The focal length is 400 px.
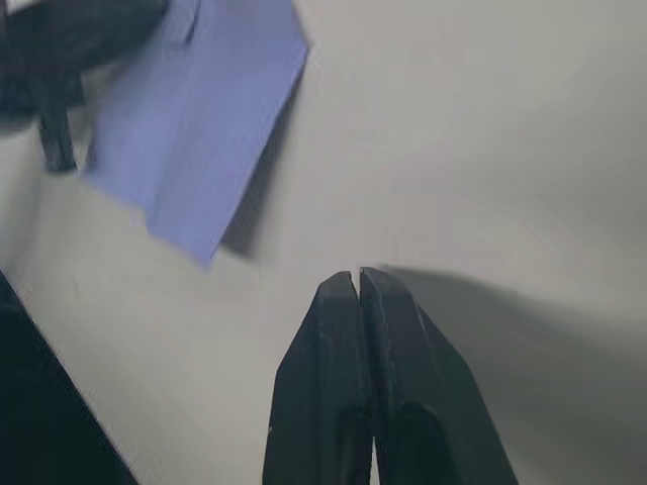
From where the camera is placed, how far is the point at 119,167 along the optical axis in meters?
0.199

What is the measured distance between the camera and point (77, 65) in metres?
0.185

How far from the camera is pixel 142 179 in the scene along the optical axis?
18.8 cm

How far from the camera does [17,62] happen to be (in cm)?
17.6

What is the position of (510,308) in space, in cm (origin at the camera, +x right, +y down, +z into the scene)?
(4.4, 1.6, 9.3)

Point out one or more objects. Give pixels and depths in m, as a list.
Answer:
- sheet (192, 132): 0.159 m

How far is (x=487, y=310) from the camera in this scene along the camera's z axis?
3.76 inches

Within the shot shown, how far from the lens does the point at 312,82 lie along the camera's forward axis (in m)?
0.129

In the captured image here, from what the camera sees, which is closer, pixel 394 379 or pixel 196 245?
pixel 394 379

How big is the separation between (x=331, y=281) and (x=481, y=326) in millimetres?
40

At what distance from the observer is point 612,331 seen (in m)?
0.082

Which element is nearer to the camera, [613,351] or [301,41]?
[613,351]

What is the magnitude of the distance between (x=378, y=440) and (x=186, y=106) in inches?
5.92

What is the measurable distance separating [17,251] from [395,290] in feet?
1.106

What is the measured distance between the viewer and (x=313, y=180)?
12.8cm

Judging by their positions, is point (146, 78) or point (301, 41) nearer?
point (301, 41)

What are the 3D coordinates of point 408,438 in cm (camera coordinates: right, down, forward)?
(1.3, 3.1, 6.1)
